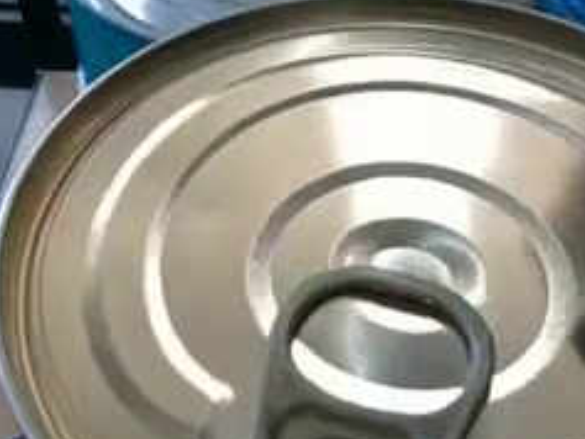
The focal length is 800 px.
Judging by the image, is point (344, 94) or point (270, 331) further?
point (344, 94)

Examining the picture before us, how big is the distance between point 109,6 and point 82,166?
73 millimetres

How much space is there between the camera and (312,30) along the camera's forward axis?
107mm

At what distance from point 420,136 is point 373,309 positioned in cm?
2.6

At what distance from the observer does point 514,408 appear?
2.81 inches

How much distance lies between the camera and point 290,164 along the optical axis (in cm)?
9.2

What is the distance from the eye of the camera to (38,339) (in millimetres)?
76

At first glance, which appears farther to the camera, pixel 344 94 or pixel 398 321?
pixel 344 94

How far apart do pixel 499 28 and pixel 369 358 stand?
5.6 centimetres

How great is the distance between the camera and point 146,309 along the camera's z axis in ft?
0.26

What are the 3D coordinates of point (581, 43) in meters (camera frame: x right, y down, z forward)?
(0.038, -0.023, 0.106)

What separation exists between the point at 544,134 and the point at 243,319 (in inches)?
1.74

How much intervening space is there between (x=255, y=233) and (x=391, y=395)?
2.4cm

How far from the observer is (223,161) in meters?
0.09

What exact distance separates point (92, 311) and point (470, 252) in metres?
0.04

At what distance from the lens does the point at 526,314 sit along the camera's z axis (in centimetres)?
7.8

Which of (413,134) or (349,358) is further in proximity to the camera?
(413,134)

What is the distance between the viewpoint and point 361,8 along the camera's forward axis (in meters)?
0.11

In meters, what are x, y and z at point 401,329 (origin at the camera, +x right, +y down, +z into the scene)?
(0.011, 0.011, 0.076)

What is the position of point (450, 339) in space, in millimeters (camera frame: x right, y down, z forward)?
(15, 12, 76)

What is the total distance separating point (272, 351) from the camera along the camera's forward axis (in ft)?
0.24
